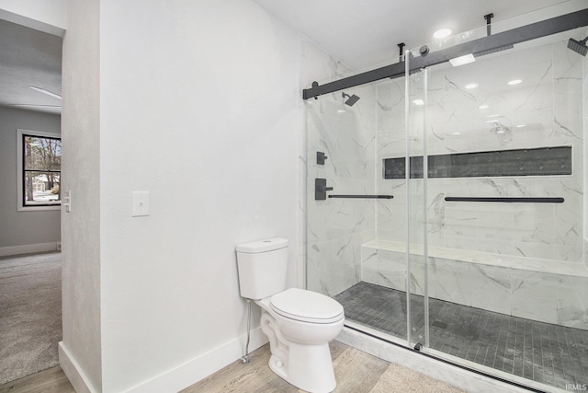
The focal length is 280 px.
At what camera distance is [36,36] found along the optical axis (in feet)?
8.49

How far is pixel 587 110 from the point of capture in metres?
2.15

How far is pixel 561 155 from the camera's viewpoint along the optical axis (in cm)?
237

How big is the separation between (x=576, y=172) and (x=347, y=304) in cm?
220

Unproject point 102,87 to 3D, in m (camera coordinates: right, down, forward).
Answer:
(-0.91, -0.51, 1.33)

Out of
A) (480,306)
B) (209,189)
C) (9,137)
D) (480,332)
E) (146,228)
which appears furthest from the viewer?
(9,137)

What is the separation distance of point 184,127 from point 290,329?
1306 millimetres

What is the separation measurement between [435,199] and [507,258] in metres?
0.82

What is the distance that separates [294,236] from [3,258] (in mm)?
5231

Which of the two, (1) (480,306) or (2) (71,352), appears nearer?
(2) (71,352)

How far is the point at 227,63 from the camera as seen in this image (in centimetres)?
186

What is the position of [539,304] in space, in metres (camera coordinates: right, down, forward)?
(1.99, 0.87, 2.27)

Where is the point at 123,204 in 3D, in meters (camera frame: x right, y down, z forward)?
(-0.85, 0.04, 1.39)

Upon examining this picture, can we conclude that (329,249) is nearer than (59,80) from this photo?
Yes

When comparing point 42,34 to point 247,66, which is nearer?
point 247,66

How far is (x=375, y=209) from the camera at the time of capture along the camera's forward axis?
8.50 ft

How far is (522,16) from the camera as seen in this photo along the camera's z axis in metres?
2.08

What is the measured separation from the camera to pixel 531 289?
2307 mm

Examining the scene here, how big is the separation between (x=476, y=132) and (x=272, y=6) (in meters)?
2.20

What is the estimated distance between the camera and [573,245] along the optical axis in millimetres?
2299

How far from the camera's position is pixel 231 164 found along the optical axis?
6.16 ft

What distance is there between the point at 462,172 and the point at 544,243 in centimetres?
89

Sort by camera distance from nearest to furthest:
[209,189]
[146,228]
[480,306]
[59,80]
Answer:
[146,228], [209,189], [480,306], [59,80]
